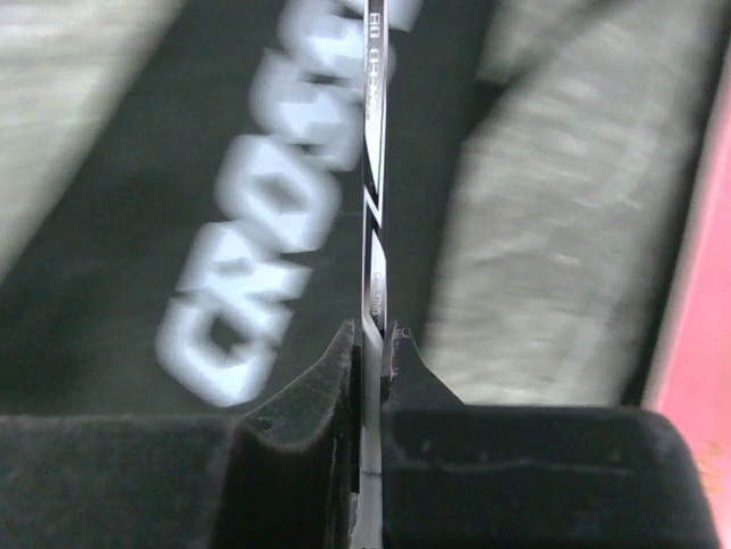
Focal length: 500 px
For my depth test, please say which of the spot at [625, 448] and the spot at [107, 289] is the farther object. The spot at [107, 289]
Straight-line distance, the spot at [22, 310] to the spot at [425, 191] (inches)? 8.3 inches
In three-dimensional space, how far apart are the spot at [625, 448] and the spot at [107, 289] (inches)? 10.5 inches
Estimate the camera's range to the spot at [663, 68]. Report lengths in inches. 11.3 inches
